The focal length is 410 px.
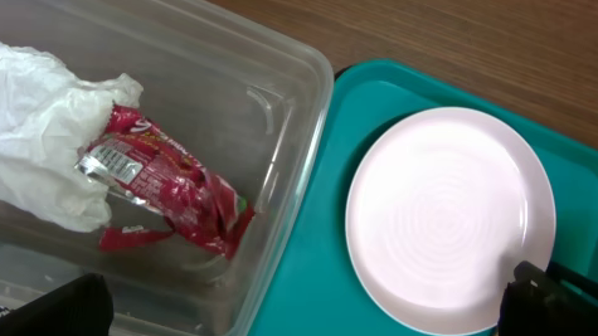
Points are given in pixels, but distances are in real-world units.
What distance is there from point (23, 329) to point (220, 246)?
0.23 m

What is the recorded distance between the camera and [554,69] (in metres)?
0.37

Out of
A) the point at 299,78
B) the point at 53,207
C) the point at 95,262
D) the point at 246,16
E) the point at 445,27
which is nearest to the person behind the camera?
the point at 299,78

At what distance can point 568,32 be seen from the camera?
0.37 metres

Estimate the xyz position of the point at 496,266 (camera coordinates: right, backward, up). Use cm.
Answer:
(17.2, -35.5, -8.5)

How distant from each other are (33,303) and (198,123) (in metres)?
0.25

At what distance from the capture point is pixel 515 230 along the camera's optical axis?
0.36m

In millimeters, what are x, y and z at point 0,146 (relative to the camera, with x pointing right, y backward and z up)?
(-195, -269, 14)

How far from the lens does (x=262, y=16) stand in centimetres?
33.3

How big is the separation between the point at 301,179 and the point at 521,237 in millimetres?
236

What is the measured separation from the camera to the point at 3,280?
0.724ft

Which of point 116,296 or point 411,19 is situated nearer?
point 116,296

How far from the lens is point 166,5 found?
0.751ft

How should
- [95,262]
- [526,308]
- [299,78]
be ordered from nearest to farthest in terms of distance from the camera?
[526,308] → [299,78] → [95,262]

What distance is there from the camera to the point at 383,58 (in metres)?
0.35

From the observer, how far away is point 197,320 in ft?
1.01

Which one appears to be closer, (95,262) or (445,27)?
(95,262)

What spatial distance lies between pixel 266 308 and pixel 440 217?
16.3 centimetres

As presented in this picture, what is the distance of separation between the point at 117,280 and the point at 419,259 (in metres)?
0.24

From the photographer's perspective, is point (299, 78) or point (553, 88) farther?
point (553, 88)

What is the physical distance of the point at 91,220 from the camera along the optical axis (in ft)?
0.97

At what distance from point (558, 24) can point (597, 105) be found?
0.09 metres

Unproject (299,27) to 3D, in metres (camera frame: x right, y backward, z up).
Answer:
(0.000, -0.337, 0.118)
